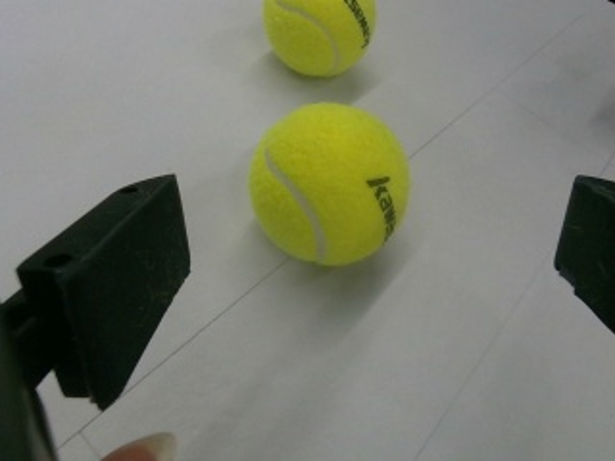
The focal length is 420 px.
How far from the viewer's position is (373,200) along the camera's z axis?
147 millimetres

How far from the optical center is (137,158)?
0.704 ft

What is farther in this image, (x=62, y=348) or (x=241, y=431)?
(x=241, y=431)

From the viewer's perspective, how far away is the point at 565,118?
28.1 cm

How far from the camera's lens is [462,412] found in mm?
160

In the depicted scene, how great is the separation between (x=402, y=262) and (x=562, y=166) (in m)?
0.141

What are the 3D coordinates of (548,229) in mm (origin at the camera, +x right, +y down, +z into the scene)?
(134, -1, 220)

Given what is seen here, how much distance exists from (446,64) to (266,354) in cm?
24.6

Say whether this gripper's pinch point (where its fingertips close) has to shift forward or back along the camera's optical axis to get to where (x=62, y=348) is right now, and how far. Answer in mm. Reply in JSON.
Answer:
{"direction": "back", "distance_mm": 39}

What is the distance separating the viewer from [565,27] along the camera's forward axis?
1.172ft

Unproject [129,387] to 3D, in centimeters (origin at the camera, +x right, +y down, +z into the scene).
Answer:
(-6.3, 5.6, 15.5)

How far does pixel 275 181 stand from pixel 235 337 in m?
0.064

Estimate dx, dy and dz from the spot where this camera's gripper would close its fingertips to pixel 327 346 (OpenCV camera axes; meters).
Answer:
(-0.006, 0.052, 0.063)

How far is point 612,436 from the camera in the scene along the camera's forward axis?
16.0cm

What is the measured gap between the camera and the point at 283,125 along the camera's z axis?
156 mm

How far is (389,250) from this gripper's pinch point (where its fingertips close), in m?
0.097

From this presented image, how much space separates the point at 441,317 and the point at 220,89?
0.586 feet

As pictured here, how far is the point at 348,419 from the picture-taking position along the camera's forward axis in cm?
15.5

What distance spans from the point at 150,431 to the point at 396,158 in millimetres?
130

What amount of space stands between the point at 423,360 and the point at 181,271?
0.382ft

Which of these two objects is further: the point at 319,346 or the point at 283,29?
the point at 283,29

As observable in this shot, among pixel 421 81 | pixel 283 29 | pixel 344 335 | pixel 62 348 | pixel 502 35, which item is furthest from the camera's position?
pixel 502 35

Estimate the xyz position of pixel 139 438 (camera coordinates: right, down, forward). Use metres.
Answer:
(-0.056, 0.070, 0.146)

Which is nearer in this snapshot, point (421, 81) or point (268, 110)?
point (268, 110)

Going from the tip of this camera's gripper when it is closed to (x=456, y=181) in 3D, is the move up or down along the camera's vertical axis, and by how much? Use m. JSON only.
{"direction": "up", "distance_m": 0.023}

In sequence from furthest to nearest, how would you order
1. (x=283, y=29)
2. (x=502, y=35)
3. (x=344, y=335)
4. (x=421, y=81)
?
(x=502, y=35) > (x=421, y=81) > (x=283, y=29) > (x=344, y=335)

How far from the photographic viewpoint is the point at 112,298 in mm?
73
